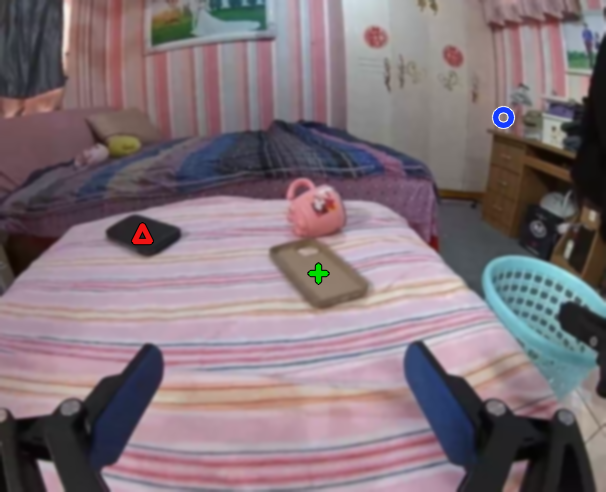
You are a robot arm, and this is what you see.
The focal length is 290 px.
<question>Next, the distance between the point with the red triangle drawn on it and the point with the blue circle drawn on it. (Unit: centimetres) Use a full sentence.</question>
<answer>The real-world distance between the point with the red triangle drawn on it and the point with the blue circle drawn on it is approximately 311.8 centimeters.</answer>
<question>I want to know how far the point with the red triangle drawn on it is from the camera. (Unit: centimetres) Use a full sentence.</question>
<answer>The range from the camera to the point with the red triangle drawn on it is 45.0 centimeters.</answer>
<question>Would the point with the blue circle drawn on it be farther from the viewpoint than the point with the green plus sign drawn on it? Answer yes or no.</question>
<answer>yes</answer>
